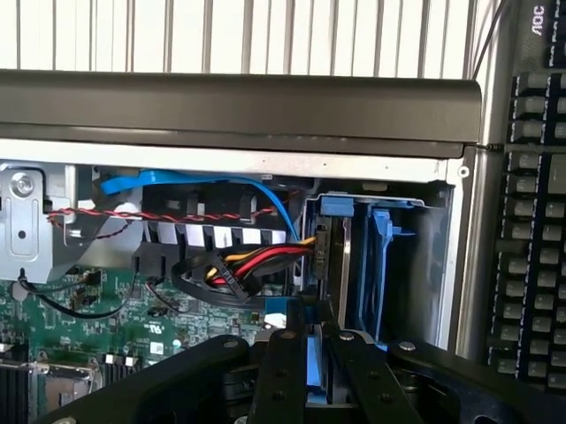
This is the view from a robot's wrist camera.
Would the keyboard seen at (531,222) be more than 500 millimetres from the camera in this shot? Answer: No
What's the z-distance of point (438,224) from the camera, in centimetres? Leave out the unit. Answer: 17.5
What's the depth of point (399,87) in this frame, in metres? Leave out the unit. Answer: 0.156
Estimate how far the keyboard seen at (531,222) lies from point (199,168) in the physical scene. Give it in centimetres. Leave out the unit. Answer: 27.2
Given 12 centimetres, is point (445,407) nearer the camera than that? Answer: Yes
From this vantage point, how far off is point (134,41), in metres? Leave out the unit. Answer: 0.345
